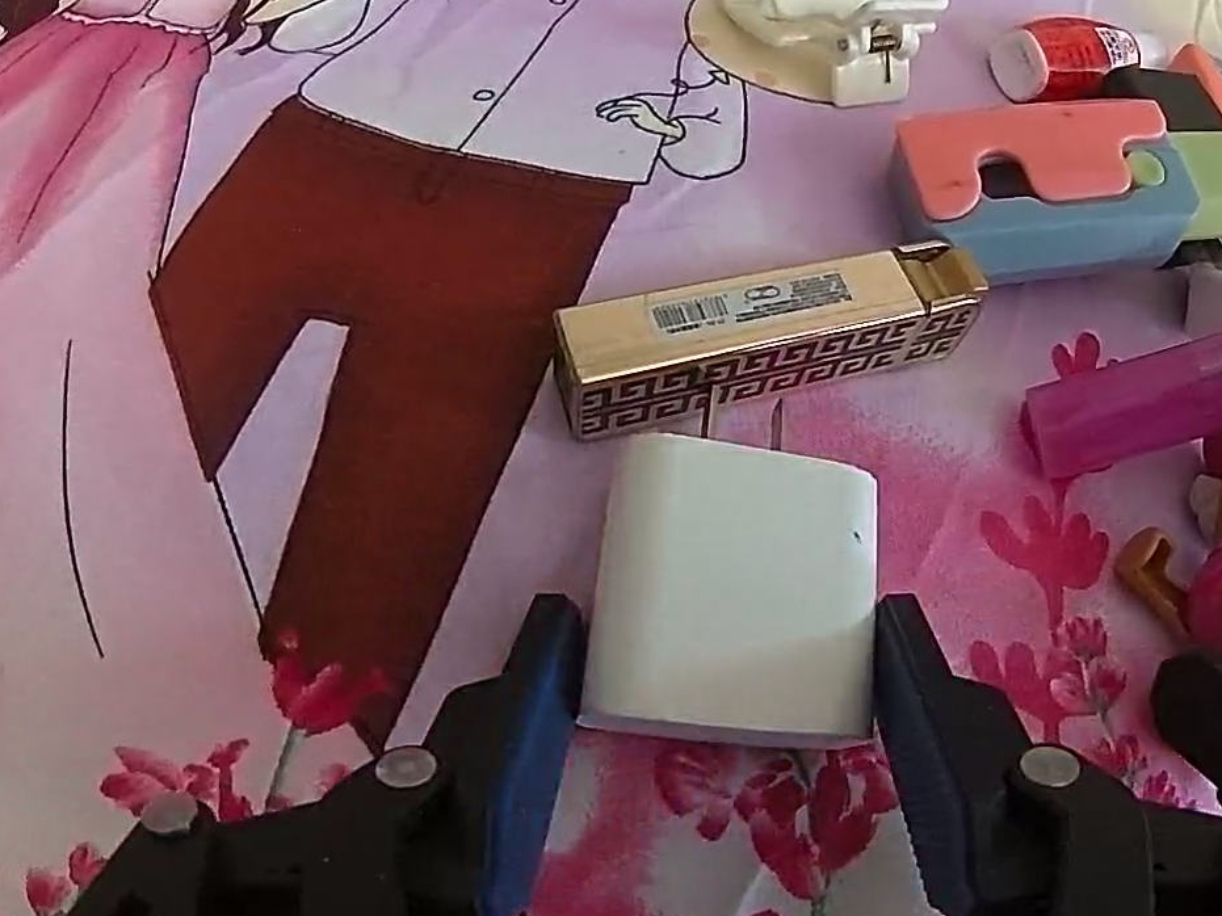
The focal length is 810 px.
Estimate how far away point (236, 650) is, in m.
0.105
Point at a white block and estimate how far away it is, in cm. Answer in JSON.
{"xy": [731, 612], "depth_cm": 10.6}
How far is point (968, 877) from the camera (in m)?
0.066
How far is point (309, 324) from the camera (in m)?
0.130
